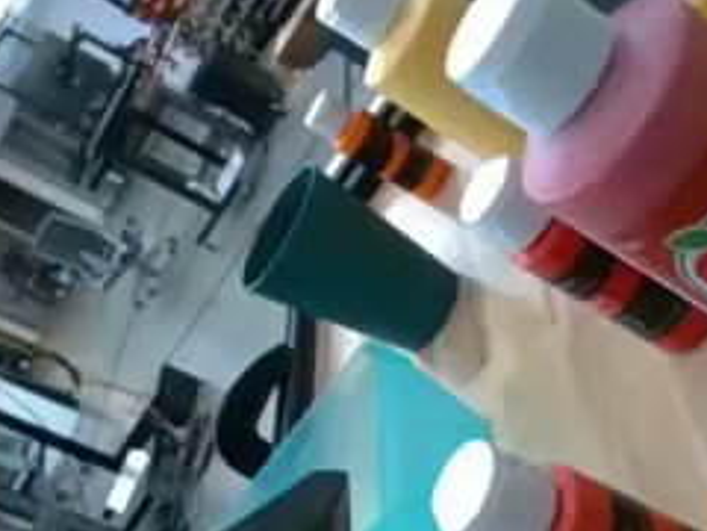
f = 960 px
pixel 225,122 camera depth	4.67 m
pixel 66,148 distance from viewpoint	4.65 m
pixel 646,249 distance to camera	0.19 m
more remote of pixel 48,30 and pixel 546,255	pixel 48,30
